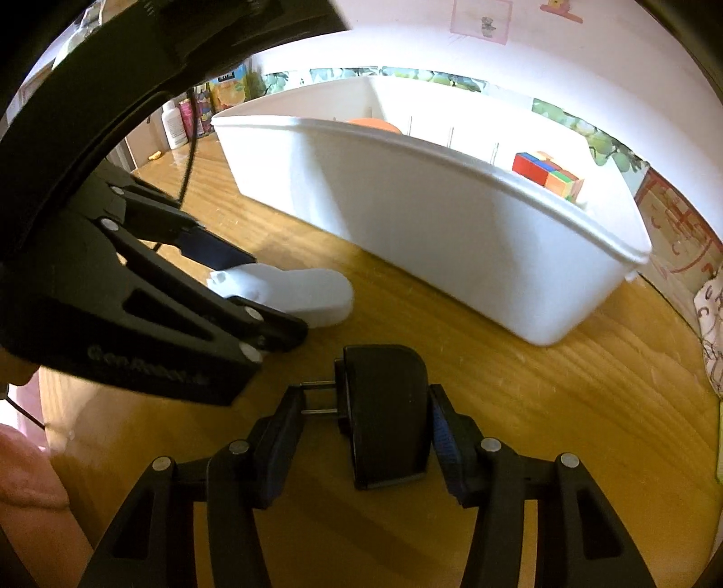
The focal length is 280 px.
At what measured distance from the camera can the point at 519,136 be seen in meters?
0.226

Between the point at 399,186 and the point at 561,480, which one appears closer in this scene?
the point at 561,480

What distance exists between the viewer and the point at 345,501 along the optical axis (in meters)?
0.101

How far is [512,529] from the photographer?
0.042 meters

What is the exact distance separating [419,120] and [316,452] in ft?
1.224

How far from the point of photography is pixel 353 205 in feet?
0.495

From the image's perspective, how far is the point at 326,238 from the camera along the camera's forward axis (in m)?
0.191

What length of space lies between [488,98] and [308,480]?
0.373 meters

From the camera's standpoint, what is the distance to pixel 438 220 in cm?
12.2

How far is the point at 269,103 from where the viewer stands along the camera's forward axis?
0.665 feet

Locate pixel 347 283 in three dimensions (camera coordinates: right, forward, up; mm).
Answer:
(-9, 142, 18)

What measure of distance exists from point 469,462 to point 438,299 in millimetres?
106

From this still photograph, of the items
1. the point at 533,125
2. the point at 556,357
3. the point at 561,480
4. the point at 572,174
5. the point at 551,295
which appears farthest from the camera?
the point at 533,125

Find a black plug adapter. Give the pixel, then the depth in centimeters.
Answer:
[387,411], 9.9 centimeters

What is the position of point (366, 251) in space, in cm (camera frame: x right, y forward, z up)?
(0.0, 18.1, 4.5)

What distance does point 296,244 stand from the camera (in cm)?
18.9

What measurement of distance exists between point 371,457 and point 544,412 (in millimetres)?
96

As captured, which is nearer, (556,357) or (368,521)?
(368,521)
